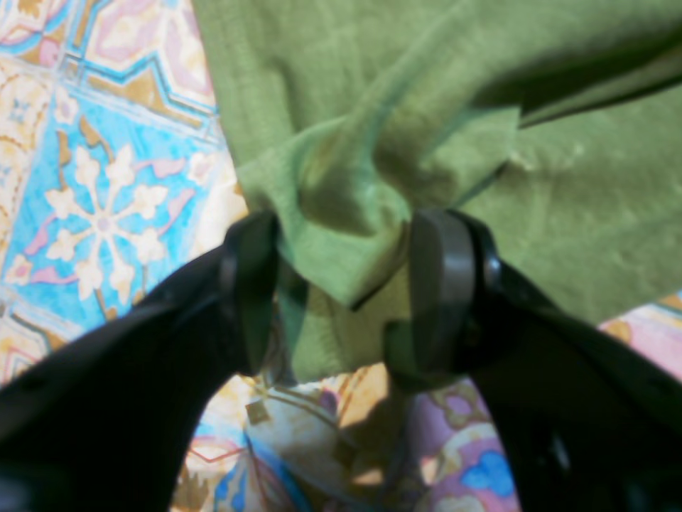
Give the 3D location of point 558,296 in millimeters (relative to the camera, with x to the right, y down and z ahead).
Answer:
(57, 11, 99)

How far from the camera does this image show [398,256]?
0.363ft

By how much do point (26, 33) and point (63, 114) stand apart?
45mm

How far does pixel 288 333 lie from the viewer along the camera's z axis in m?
0.13

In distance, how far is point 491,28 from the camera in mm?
108

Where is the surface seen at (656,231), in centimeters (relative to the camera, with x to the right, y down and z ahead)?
(8.0, -0.6, 9.4)

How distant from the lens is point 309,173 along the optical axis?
0.393 feet

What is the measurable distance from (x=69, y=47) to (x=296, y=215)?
0.13 m

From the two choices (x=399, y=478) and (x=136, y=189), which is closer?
(x=399, y=478)

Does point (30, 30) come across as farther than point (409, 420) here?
Yes

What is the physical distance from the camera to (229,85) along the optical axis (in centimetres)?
14.1

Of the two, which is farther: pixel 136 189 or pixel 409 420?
pixel 136 189

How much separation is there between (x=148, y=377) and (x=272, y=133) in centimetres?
9.2

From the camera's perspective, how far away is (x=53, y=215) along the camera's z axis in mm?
164

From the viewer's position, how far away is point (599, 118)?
9.9cm

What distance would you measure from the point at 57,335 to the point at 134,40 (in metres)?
0.12

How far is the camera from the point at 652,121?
95mm

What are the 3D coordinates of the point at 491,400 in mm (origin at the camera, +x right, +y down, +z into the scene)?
(34, 33, 86)

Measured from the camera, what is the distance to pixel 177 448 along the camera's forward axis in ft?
0.26

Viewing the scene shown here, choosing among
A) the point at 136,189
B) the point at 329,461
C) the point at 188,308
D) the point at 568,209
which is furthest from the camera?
the point at 136,189

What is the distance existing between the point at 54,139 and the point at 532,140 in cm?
18.3

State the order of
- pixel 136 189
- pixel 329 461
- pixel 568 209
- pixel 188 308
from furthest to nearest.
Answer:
pixel 136 189, pixel 329 461, pixel 568 209, pixel 188 308

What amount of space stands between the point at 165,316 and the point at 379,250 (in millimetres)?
60
